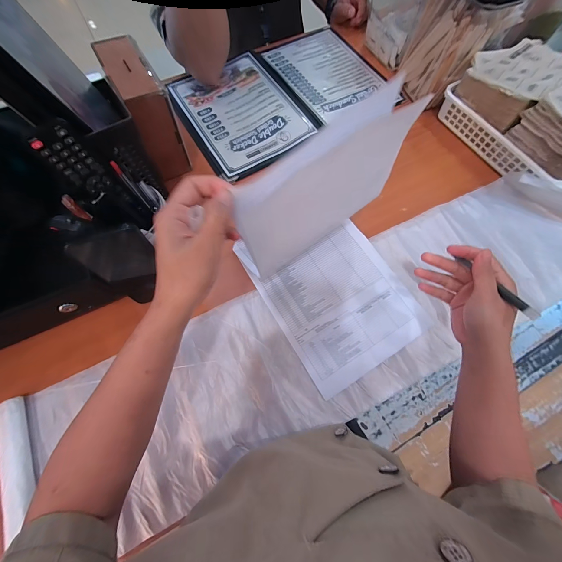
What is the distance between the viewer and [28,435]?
344 millimetres

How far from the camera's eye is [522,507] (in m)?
0.251

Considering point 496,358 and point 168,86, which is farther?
point 168,86

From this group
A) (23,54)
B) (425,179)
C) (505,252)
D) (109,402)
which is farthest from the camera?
(425,179)

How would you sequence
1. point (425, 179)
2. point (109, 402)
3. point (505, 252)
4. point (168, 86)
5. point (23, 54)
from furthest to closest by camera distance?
point (168, 86)
point (425, 179)
point (505, 252)
point (23, 54)
point (109, 402)

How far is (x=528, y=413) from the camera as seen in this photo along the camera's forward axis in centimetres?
120.2

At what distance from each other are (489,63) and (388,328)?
538mm

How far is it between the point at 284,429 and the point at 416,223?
41.2 centimetres

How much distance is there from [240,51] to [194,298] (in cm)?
72.1

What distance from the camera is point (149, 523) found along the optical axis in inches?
12.45

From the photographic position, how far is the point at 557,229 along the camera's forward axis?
0.464m

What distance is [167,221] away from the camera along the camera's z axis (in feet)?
0.645

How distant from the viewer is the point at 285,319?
1.330 ft

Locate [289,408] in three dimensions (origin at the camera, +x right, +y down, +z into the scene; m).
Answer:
(0.011, 0.181, 0.361)

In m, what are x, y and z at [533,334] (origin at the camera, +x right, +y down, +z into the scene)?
(1.309, 0.275, 1.313)

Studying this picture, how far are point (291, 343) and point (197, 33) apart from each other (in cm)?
57.8

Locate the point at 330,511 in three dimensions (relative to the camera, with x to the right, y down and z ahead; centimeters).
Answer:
(3.5, 16.3, 18.0)

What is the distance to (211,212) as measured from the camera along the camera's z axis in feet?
0.645

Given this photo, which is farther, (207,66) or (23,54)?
(207,66)

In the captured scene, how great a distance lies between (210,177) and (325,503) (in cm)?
26.3

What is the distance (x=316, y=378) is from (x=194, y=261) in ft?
0.889

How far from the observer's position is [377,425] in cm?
117.3

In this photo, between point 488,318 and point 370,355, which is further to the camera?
point 370,355
